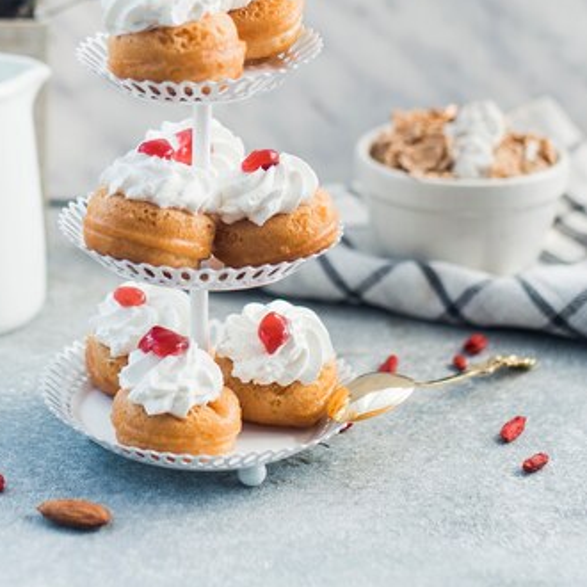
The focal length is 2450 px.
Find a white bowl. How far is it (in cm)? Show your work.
Pixel: (459, 214)
Edges: (365, 201), (552, 223)
Size in pixels = sqrt((552 - 365)^2 + (223 - 201)^2) = 188 px
Actual size: about 8.4 cm
Depth = focal length * actual size / size in pixels = 2450 * 8.4 / 188 = 109.5 cm
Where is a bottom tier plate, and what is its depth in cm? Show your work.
Pixel: (98, 424)
Edges: (41, 392), (322, 442)
Size in pixels = sqrt((322 - 41)^2 + (442 - 392)^2) = 285 px
Actual size: about 11.0 cm
Depth = focal length * actual size / size in pixels = 2450 * 11.0 / 285 = 94.6 cm
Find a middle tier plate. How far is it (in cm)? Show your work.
Pixel: (180, 274)
Edges: (59, 228), (322, 253)
Size in pixels = sqrt((322 - 59)^2 + (253 - 228)^2) = 264 px
Actual size: about 9.8 cm
Depth = focal length * actual size / size in pixels = 2450 * 9.8 / 264 = 90.9 cm
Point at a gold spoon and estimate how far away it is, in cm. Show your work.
Pixel: (404, 388)
Edges: (328, 406), (534, 358)
Size in pixels = sqrt((534 - 328)^2 + (406 - 358)^2) = 212 px
Actual size: about 8.3 cm
Depth = focal length * actual size / size in pixels = 2450 * 8.3 / 212 = 95.9 cm
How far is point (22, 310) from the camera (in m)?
1.067
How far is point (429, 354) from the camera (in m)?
1.055
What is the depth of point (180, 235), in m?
0.903
